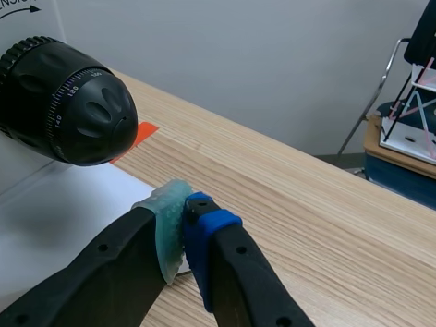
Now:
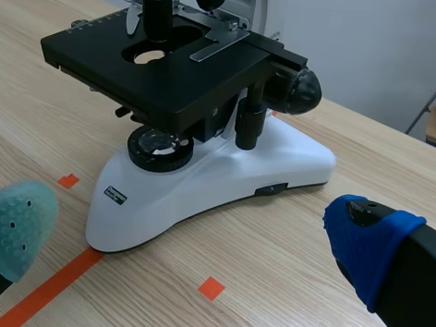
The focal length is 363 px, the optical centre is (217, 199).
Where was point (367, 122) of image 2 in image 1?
[277, 149]
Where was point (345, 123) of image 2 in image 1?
[244, 152]
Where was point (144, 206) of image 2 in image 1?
out of view
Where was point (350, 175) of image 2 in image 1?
hidden
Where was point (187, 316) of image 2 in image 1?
out of view
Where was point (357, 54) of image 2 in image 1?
[286, 59]
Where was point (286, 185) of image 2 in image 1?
hidden
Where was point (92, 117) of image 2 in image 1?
out of view
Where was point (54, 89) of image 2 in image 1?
out of view
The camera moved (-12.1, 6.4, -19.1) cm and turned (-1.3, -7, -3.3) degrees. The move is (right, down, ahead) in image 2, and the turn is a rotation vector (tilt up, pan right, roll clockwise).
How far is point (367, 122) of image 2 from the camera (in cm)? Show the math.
Same point in image 1: (277, 149)
Lens distortion: small
With the camera's turn undone = (277, 149) rotated by (1.3, 7, 3.3) degrees = (327, 144)
Disparity in x = 327 − 367 = -40 px
Pixels from centre = 327 − 217 = 110 px
Depth = (focal length × move right − pixels from centre × move ahead) / disparity = (363 × (-12.1) − 110 × (-19.1)) / (-40) = (-4392.3 − (-2101)) / (-40) = -2291.3 / (-40) = 57.3 cm
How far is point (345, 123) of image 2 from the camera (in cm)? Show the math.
Same point in image 1: (244, 152)
Lens distortion: small
With the camera's turn undone = (244, 152) rotated by (1.3, 7, 3.3) degrees = (292, 146)
Disparity in x = 292 − 345 = -53 px
Pixels from centre = 292 − 217 = 75 px
Depth = (focal length × move right − pixels from centre × move ahead) / disparity = (363 × (-12.1) − 75 × (-19.1)) / (-53) = (-4392.3 − (-1432.5)) / (-53) = -2959.8 / (-53) = 55.8 cm
